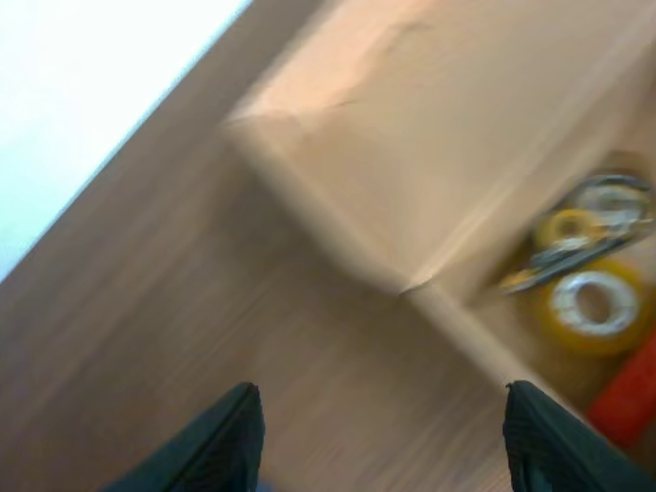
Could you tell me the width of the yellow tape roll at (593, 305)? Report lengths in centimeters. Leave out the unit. 5.6
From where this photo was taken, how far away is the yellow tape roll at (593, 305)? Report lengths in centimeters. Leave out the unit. 24.8
